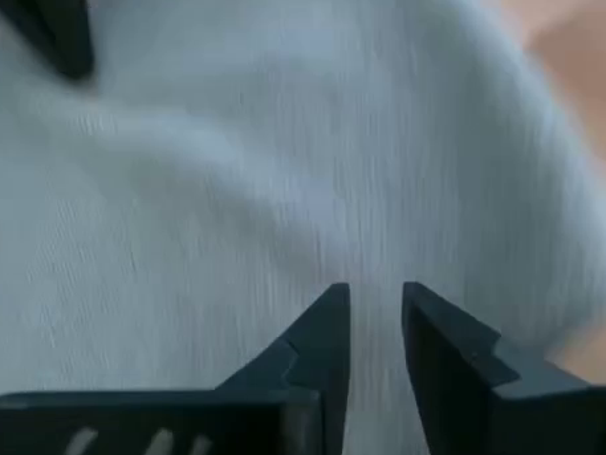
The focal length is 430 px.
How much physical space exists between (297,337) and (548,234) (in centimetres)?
8.2

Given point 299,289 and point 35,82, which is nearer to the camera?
point 299,289

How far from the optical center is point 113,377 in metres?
0.153

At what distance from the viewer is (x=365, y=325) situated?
0.126 meters

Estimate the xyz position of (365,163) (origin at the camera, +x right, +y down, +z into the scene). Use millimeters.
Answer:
(21, -22, 145)

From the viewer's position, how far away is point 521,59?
13.5cm

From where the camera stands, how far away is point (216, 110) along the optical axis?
17.5cm

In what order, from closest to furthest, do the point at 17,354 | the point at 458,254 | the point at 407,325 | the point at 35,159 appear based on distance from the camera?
the point at 407,325, the point at 458,254, the point at 17,354, the point at 35,159

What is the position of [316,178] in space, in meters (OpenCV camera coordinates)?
(0.005, -0.017, 0.149)

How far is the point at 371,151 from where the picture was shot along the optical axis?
145 millimetres

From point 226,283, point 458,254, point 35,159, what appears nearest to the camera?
point 458,254

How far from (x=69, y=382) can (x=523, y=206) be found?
0.163 m

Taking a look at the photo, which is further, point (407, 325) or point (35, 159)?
point (35, 159)

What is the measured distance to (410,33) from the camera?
6.07 inches

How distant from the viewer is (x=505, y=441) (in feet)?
0.170

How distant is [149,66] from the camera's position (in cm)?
19.8

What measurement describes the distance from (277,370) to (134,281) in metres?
0.115

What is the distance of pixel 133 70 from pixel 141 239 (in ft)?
0.276

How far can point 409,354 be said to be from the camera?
0.096 m

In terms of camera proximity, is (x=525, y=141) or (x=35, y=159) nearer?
(x=525, y=141)

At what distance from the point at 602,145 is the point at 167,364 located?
0.502 ft

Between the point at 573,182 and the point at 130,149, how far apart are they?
0.541 ft

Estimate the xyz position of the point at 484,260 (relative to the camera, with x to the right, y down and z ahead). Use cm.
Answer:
(5.2, 1.0, 12.0)
